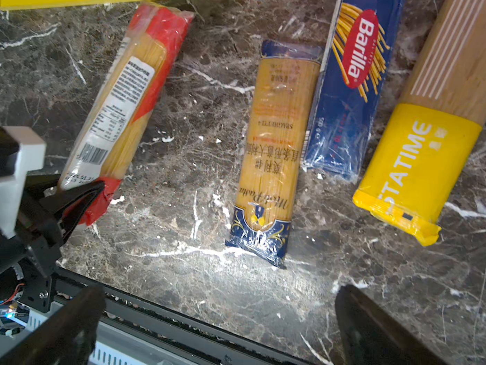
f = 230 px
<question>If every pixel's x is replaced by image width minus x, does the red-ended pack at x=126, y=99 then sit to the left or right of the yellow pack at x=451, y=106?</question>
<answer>Right.</answer>
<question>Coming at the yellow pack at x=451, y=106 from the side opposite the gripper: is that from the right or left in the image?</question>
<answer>Right.</answer>
